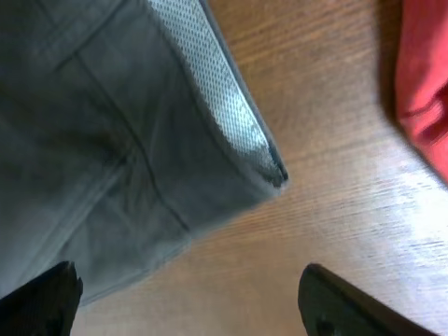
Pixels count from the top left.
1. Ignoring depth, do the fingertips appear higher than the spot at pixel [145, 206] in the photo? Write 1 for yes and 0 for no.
0
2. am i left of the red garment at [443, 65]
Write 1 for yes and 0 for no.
1
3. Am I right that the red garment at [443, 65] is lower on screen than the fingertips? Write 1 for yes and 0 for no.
0
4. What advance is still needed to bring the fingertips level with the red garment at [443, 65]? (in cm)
2.7 centimeters
